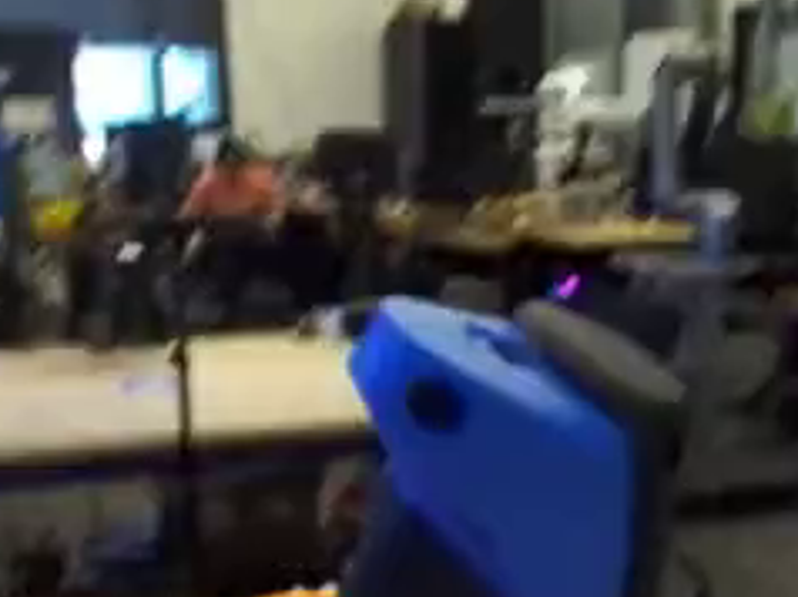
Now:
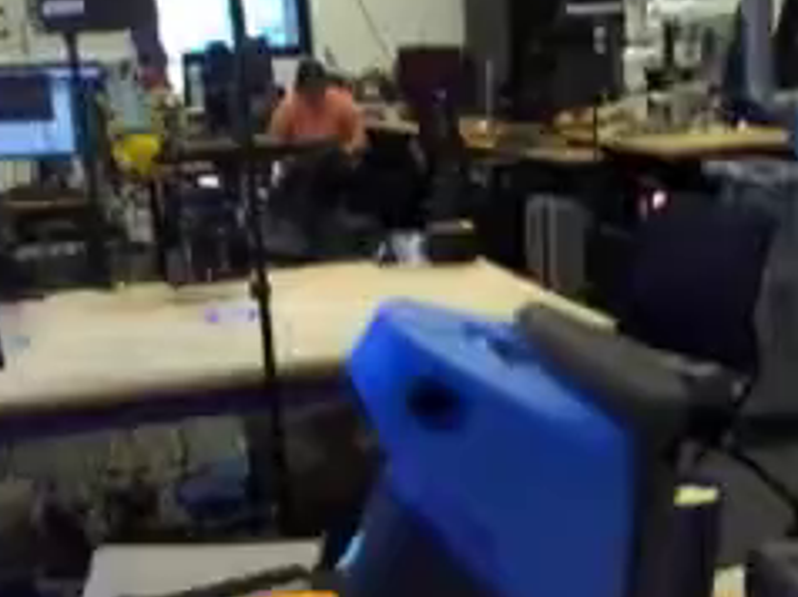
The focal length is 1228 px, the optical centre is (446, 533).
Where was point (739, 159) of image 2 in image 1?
[648, 252]
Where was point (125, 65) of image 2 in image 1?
[45, 133]
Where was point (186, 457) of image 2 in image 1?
[95, 521]
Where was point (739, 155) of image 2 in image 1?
[648, 249]
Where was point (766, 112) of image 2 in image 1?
[673, 210]
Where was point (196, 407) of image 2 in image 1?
[110, 471]
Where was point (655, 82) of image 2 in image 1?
[567, 176]
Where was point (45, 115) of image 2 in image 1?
out of view
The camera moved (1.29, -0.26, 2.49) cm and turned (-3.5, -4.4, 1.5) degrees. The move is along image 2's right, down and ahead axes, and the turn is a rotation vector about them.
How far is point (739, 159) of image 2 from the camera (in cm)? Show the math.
Match in image 1: (648, 252)
Lens distortion: small
Corrected for the turn = (648, 252) rotated by (3.5, 4.4, -1.5) degrees = (742, 160)
Shift in x = 742 − 739 = 3 px, too small to triangulate
Depth ≈ 401.7 cm
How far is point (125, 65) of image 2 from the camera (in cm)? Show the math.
Match in image 1: (45, 133)
Lens distortion: small
Corrected for the turn = (45, 133) rotated by (3.5, 4.4, -1.5) degrees = (128, 68)
Shift in x = 128 − 125 = 3 px, too small to triangulate
Depth ≈ 449.8 cm
